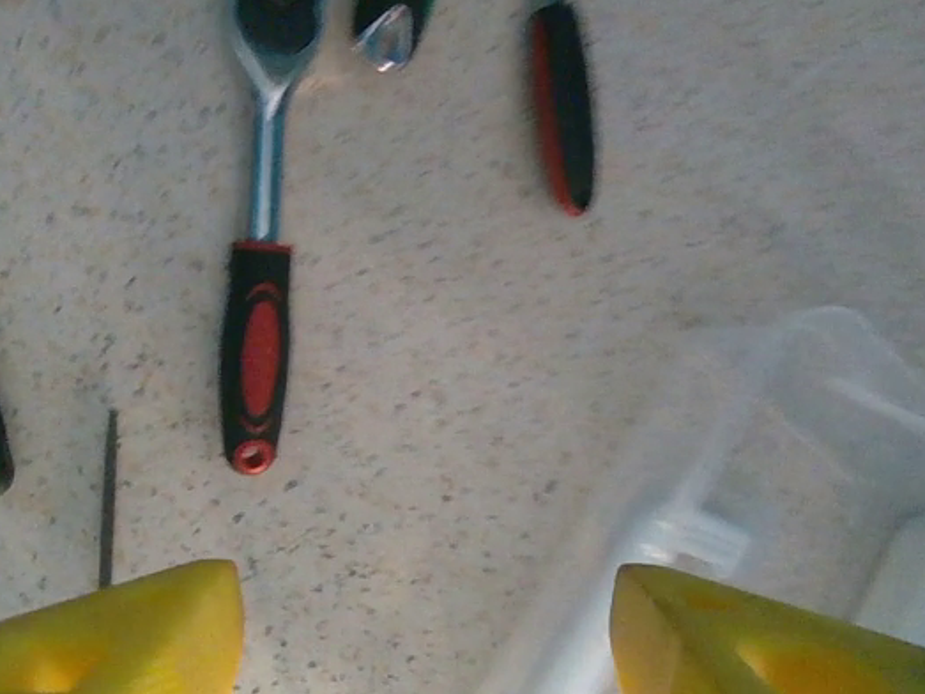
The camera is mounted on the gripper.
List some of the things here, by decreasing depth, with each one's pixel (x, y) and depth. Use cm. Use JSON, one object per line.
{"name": "thin black metal rod", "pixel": [108, 493], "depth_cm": 19.5}
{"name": "dark green tool handle", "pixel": [255, 342], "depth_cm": 19.1}

